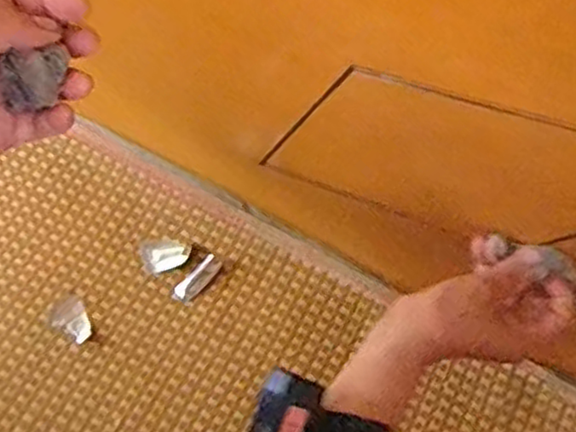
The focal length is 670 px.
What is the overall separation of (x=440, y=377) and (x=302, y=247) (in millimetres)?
192

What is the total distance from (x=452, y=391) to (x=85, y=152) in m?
0.46

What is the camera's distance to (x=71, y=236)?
0.73 metres

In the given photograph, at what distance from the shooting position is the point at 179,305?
2.302 ft

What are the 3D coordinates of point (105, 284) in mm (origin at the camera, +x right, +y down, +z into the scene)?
(-184, 69, 712)

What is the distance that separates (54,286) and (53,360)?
74 mm

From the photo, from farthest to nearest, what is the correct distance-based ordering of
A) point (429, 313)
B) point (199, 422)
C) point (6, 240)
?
point (6, 240) > point (199, 422) > point (429, 313)

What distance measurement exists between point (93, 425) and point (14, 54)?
427mm

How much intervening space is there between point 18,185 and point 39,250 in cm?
8.3

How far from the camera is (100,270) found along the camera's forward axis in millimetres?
717

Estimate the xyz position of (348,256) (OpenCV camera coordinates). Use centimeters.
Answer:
(6.5, 4.2, 70.7)

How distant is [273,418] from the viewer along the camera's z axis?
39.8cm

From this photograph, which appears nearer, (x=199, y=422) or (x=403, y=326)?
(x=403, y=326)

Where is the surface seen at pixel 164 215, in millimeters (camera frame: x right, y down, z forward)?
(-130, -1, 733)

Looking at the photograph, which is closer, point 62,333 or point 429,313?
point 429,313

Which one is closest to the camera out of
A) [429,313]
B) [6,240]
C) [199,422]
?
[429,313]

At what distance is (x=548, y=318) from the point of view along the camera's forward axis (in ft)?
1.52

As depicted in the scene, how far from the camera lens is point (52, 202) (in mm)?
746

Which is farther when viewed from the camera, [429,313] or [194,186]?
[194,186]

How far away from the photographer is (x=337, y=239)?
2.318 feet

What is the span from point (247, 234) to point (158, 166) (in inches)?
4.84

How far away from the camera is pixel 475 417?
2.149ft

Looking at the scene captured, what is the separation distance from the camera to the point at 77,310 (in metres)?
0.70
